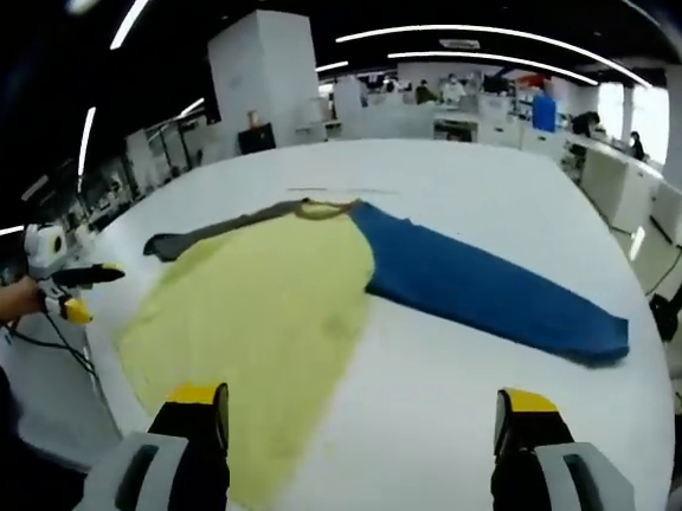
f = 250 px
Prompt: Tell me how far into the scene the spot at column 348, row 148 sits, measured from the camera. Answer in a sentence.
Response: The estimated depth of the spot at column 348, row 148 from the camera is 89.3 cm.

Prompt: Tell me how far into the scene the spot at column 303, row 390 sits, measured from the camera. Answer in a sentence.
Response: The estimated depth of the spot at column 303, row 390 from the camera is 17.4 cm.

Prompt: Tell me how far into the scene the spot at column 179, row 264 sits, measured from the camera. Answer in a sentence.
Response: The estimated depth of the spot at column 179, row 264 from the camera is 36.2 cm.

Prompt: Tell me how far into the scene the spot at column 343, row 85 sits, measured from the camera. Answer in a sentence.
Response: The estimated depth of the spot at column 343, row 85 from the camera is 213.4 cm.

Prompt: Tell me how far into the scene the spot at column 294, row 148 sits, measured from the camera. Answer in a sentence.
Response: The estimated depth of the spot at column 294, row 148 from the camera is 111.3 cm.

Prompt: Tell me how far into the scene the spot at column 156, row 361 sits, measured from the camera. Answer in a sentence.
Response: The estimated depth of the spot at column 156, row 361 from the camera is 22.5 cm.

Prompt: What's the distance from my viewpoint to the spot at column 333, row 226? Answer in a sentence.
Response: Measured from the camera, the spot at column 333, row 226 is 36.9 cm away.

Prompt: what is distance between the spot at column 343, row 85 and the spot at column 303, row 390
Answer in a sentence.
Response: A straight line from the spot at column 343, row 85 to the spot at column 303, row 390 would be 268.2 cm long.

